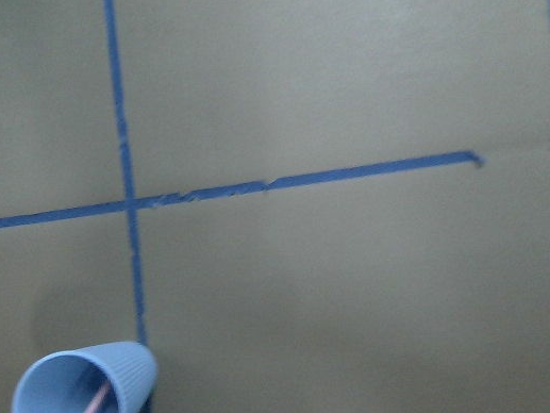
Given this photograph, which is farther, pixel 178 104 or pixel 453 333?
pixel 178 104

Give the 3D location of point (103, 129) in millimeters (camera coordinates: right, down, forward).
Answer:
(-162, -73, 462)

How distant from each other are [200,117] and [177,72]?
48mm

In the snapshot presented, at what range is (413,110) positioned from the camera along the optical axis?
44.0 centimetres

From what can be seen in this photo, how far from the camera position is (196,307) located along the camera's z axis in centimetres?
44.3

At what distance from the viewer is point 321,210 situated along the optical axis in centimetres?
44.1

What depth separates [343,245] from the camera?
1.433ft

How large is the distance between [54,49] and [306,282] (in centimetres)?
32.7

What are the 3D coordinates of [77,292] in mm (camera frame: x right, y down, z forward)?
(-185, 80, 453)

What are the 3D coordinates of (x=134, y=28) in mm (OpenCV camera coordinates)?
(-133, -169, 466)

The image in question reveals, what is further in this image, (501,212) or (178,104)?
(178,104)

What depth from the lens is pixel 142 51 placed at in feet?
1.52

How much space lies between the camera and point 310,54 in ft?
1.48

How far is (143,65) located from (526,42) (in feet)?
1.13

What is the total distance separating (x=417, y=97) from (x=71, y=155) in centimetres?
32.3

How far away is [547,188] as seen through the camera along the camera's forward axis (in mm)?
427

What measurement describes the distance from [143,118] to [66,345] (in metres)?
0.22

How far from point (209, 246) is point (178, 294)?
0.171ft

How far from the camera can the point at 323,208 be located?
0.44 metres

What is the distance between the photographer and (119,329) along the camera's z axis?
447 millimetres
